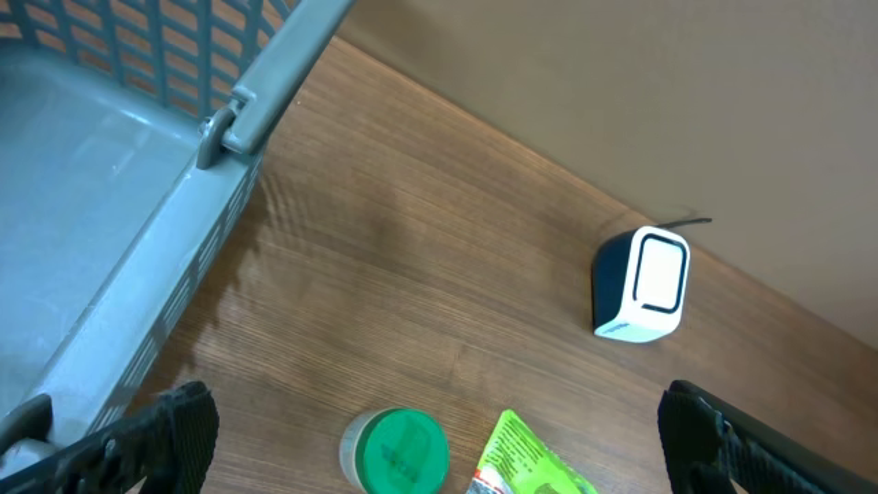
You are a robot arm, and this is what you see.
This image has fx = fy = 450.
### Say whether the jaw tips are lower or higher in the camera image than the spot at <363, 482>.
higher

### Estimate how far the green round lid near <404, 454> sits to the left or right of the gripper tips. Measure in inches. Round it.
left 1

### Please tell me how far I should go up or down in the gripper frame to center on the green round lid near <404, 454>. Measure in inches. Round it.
down 8

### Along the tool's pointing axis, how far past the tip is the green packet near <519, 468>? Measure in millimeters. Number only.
211

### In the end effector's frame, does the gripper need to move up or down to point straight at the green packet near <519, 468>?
down

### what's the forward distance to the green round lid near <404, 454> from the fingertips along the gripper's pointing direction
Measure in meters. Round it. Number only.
0.15

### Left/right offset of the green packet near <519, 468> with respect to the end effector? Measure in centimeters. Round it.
right 7

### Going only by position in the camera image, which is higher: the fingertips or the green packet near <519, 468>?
the fingertips

